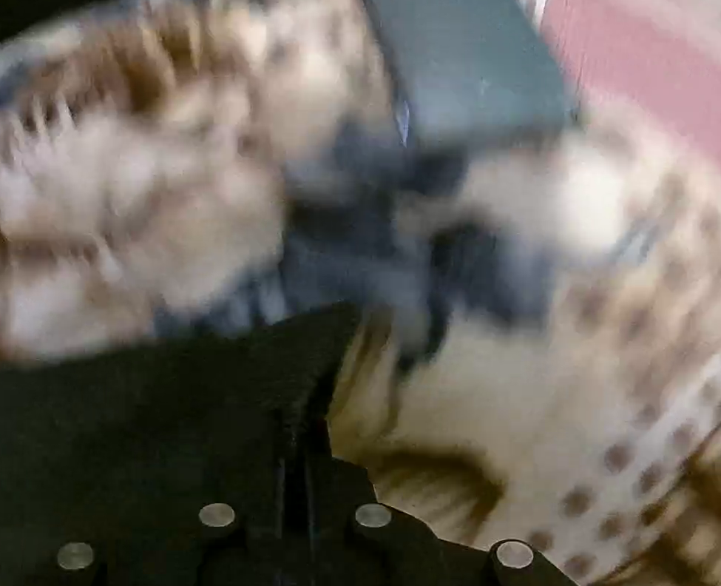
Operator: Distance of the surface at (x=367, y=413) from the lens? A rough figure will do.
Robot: roughly 10cm
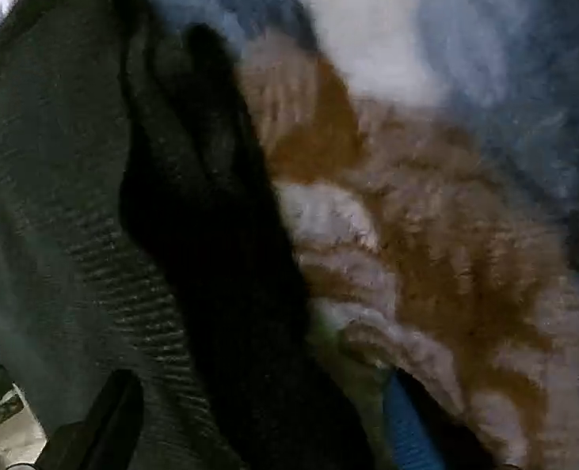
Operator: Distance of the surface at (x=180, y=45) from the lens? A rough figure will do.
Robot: roughly 10cm
